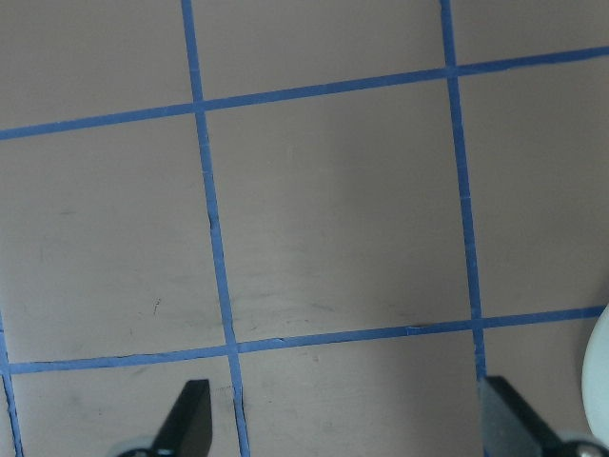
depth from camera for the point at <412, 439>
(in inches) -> 17.1 inches.
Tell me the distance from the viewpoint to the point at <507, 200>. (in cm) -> 41.2 centimeters.
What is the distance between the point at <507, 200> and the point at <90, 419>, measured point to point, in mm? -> 469 millimeters.
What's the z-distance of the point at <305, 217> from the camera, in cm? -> 42.4 centimeters.
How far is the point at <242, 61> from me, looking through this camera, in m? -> 0.417 meters.
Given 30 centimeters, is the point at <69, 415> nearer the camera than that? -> No.
